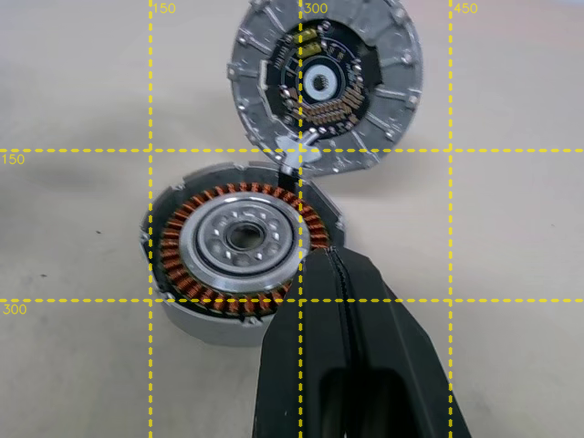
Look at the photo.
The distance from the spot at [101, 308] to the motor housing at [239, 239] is 7.0 cm.
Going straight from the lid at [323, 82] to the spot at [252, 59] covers 3.6 cm.
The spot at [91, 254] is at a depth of 18.0 cm.
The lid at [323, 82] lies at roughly 17.2 cm from the camera.
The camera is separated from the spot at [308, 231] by 17.2 cm.
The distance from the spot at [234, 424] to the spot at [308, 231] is 8.6 cm.
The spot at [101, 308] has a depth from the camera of 16.3 cm.
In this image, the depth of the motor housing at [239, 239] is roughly 16.8 cm.
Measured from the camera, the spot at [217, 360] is 15.3 cm away.
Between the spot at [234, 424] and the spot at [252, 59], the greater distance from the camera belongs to the spot at [252, 59].
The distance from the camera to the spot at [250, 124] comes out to 19.0 cm.
